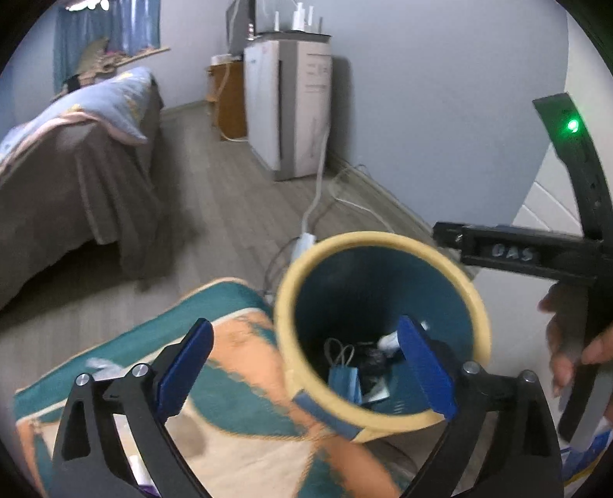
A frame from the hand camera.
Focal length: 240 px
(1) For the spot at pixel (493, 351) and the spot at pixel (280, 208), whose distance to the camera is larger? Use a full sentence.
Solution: Of the spot at pixel (493, 351) and the spot at pixel (280, 208), the one with the larger depth is the spot at pixel (280, 208).
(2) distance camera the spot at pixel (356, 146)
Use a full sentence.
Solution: Measured from the camera, the spot at pixel (356, 146) is 83.5 centimetres away.
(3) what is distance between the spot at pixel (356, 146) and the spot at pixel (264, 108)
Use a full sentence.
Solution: The spot at pixel (356, 146) and the spot at pixel (264, 108) are 37.9 centimetres apart.
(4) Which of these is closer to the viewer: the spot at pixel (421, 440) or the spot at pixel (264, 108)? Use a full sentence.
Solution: Weighing the spot at pixel (421, 440) against the spot at pixel (264, 108) for camera distance, the nearer is the spot at pixel (421, 440).
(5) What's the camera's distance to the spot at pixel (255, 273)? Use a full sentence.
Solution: In this image, the depth of the spot at pixel (255, 273) is roughly 60.6 centimetres.
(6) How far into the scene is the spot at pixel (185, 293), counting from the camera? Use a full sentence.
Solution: The distance from the camera to the spot at pixel (185, 293) is 54.6 centimetres.
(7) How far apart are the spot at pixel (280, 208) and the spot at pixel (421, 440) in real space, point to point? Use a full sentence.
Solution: The actual distance between the spot at pixel (280, 208) and the spot at pixel (421, 440) is close to 78.3 centimetres.
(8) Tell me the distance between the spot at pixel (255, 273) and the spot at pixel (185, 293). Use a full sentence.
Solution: Between the spot at pixel (255, 273) and the spot at pixel (185, 293), the distance is 19.4 centimetres.
